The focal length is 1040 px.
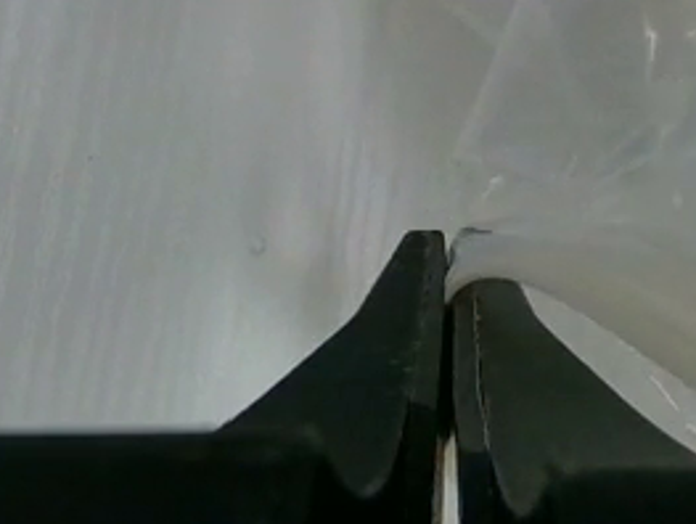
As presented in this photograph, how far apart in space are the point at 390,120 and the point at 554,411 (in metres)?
0.104

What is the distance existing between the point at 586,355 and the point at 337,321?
0.166ft

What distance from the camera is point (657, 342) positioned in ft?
0.679

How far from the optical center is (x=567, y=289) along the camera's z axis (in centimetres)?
20.0

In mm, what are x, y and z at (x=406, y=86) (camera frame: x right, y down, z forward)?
(11, -32, 183)

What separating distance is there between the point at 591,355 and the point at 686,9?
2.77 inches

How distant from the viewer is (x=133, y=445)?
3.7 centimetres

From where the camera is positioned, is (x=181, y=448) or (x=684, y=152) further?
(x=684, y=152)

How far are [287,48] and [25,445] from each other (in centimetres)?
14.5

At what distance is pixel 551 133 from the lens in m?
0.194

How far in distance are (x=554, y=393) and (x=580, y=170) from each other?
11.2 cm

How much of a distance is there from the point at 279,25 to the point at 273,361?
0.194 feet

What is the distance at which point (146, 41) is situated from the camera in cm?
16.9

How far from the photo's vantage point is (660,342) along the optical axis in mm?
207

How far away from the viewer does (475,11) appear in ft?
0.603

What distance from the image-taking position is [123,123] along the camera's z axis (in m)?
0.171

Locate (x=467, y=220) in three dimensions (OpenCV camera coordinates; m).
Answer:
(0.023, -0.008, 0.193)

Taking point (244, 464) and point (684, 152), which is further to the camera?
point (684, 152)

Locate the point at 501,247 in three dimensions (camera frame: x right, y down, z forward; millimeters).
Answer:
(29, -3, 194)

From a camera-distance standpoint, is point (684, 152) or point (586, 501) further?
point (684, 152)

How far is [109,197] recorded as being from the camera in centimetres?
17.3
